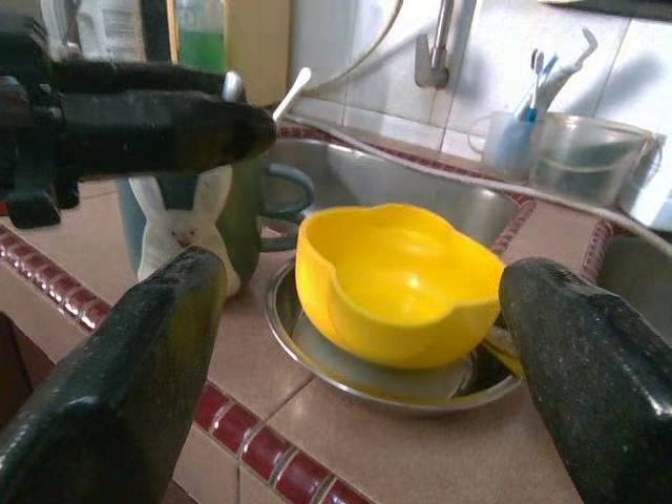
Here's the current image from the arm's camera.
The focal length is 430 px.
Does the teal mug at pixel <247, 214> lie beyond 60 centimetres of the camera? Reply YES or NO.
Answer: NO
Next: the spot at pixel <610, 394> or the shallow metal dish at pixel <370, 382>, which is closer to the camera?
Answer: spot at pixel <610, 394>
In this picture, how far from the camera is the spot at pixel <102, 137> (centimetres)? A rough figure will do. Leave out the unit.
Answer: 12
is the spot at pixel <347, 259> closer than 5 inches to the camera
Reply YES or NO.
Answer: NO
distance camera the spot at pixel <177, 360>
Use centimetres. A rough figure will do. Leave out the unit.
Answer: 7
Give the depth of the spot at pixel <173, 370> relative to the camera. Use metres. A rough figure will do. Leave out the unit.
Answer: 0.07
